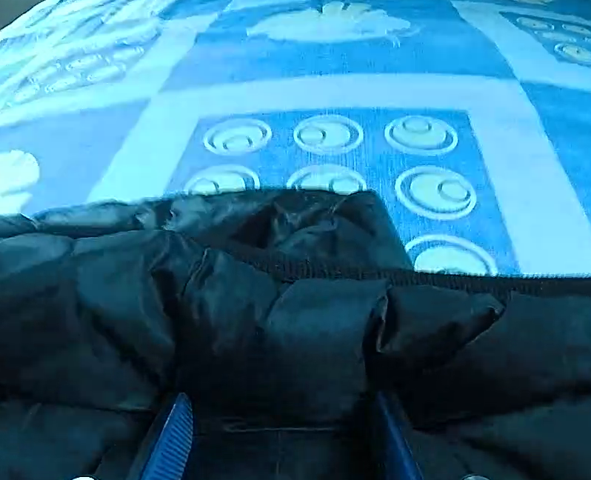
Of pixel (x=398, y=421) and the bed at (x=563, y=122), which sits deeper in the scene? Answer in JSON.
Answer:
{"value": "bed at (x=563, y=122)"}
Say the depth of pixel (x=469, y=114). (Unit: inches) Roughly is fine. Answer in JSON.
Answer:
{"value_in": 10}
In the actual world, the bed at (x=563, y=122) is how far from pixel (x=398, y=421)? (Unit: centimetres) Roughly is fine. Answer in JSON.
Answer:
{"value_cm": 22}
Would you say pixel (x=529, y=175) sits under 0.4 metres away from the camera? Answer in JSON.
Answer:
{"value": true}
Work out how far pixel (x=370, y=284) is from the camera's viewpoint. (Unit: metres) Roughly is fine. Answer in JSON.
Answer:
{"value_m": 0.12}
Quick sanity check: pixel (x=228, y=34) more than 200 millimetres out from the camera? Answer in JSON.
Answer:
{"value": true}
